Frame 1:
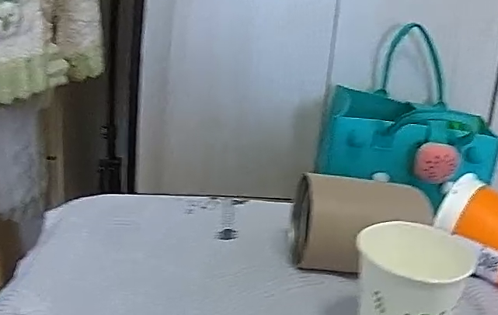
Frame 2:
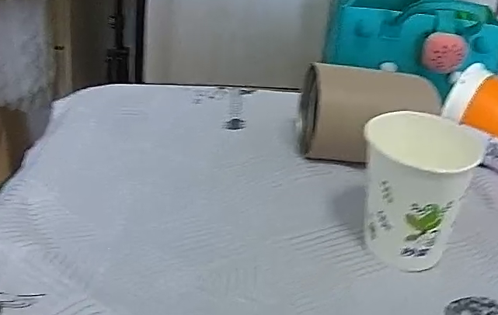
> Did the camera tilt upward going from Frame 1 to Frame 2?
no
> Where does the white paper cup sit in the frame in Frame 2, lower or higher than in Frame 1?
higher
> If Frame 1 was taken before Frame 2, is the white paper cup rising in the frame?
yes
